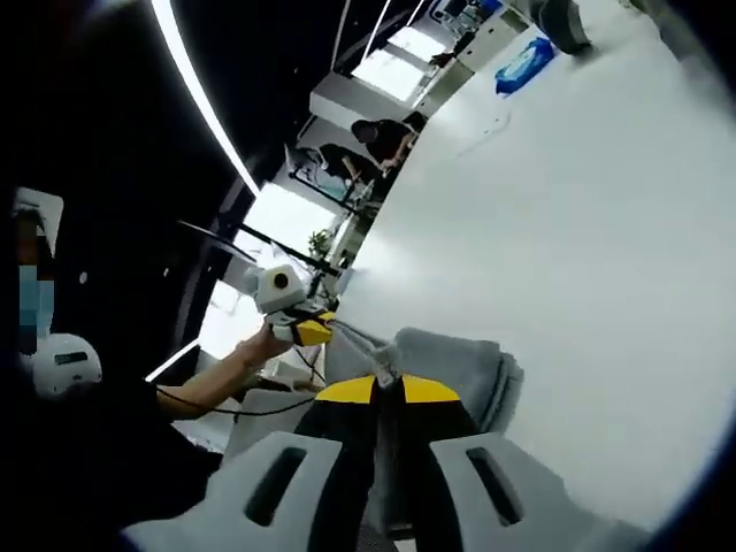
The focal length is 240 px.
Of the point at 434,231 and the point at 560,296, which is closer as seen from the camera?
the point at 560,296

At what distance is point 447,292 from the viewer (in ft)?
0.949

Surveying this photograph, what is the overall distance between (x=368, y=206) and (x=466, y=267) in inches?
92.19

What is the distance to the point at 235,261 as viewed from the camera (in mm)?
4405

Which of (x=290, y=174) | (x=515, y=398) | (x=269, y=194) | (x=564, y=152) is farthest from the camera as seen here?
(x=269, y=194)

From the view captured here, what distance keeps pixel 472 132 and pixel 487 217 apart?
0.999ft

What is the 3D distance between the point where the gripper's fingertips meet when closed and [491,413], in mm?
85

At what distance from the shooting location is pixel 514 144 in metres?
0.285

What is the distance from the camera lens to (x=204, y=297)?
4145 mm

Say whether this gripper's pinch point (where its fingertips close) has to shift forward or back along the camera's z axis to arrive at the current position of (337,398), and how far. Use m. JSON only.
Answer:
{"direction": "back", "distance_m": 0.044}

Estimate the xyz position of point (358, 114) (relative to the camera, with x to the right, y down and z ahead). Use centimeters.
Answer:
(-42.8, -286.0, 388.9)

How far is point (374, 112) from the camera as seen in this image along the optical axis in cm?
393.9

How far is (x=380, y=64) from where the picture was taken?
4.371 meters

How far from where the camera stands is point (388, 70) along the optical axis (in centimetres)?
440.1

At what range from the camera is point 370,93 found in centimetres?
391.2

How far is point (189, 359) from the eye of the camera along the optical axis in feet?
12.535

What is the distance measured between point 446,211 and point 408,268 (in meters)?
0.125

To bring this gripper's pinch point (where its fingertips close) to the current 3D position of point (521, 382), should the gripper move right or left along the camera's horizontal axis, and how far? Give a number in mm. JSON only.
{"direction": "right", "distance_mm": 89}

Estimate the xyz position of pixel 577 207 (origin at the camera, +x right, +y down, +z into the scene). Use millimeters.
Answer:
(167, -51, 152)

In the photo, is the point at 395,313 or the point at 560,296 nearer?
the point at 560,296

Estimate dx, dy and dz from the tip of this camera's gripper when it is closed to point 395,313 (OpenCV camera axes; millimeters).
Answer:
(12, 21, 277)

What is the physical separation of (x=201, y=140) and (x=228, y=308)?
3390 mm

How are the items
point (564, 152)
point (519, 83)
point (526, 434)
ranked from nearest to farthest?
point (526, 434) → point (564, 152) → point (519, 83)

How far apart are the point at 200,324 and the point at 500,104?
5930 millimetres

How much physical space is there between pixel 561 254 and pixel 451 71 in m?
3.184

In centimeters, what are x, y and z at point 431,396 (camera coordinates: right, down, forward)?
(2.0, 5.1, 8.6)

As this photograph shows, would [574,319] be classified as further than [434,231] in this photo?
No
